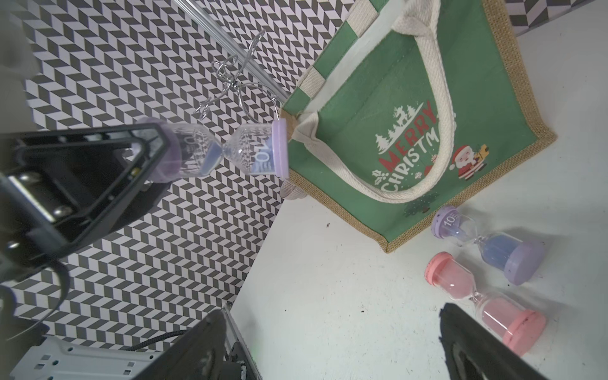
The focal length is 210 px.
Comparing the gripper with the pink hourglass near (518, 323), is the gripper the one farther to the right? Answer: no
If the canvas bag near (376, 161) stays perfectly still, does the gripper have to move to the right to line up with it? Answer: yes
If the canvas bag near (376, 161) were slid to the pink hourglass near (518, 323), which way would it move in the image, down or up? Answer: down
